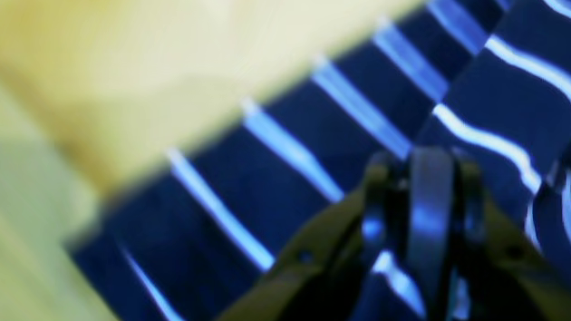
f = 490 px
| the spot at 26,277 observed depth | 17.2 cm |
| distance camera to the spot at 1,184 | 17.0 cm |
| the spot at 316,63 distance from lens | 19.1 cm |
